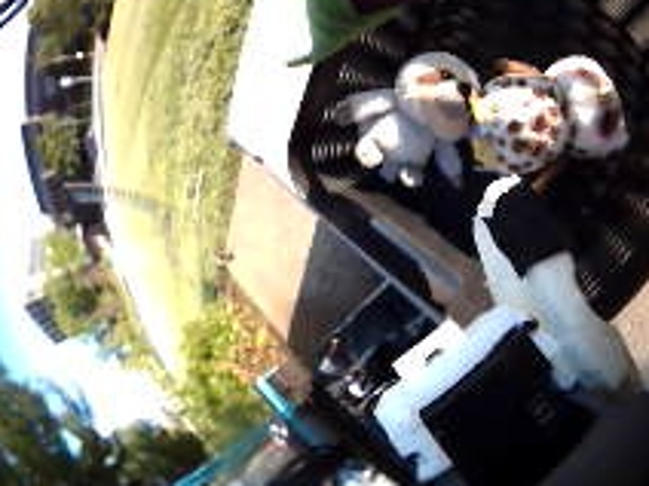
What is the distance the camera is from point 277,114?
0.38m

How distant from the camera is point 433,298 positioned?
16.9 centimetres

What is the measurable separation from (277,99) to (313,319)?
4.519 feet

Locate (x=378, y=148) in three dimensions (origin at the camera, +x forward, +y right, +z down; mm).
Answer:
(216, 54, -93)

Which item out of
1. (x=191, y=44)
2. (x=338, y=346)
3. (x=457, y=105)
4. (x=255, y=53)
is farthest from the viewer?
(x=191, y=44)

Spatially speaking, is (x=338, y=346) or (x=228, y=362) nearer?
(x=338, y=346)

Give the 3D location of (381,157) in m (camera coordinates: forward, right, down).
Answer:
(0.219, 0.057, -0.084)

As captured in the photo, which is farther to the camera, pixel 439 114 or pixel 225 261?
pixel 225 261

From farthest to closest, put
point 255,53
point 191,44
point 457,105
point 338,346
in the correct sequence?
point 191,44 → point 338,346 → point 255,53 → point 457,105

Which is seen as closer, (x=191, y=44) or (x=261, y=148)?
(x=261, y=148)

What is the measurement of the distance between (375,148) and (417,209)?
96mm

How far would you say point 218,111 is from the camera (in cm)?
131.3

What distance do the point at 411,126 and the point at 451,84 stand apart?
0.187 ft

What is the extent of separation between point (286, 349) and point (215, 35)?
2.49 meters

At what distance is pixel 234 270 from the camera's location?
2.02 metres

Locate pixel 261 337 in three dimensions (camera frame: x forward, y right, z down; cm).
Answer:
(200.7, -55.6, 87.1)

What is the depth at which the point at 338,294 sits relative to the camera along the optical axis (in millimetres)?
1272

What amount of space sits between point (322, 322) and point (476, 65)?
1.47 metres

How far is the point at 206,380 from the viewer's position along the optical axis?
5.344 feet

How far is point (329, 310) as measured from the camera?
137.2 centimetres

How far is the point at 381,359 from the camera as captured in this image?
24.57 inches

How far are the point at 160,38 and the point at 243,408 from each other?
379.1 cm

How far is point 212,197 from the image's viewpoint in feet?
5.72
